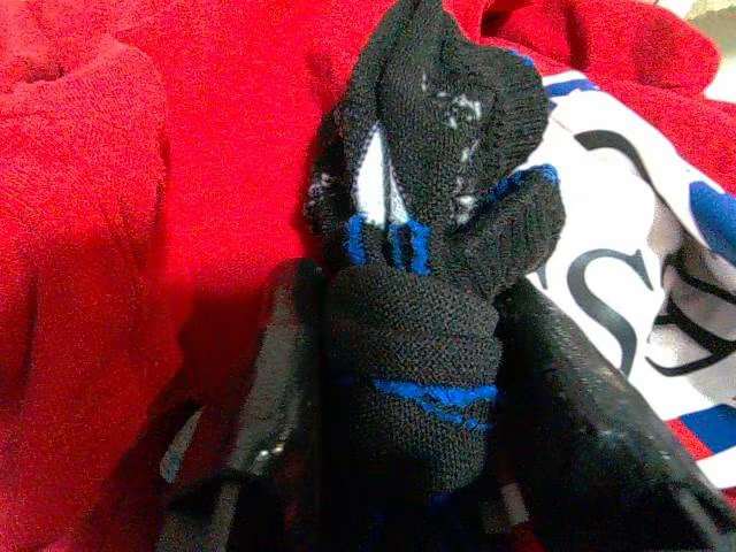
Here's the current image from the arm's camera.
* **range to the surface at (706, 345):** 10.3 centimeters
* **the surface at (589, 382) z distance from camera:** 6.3 centimeters
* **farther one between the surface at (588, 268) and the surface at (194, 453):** the surface at (588, 268)
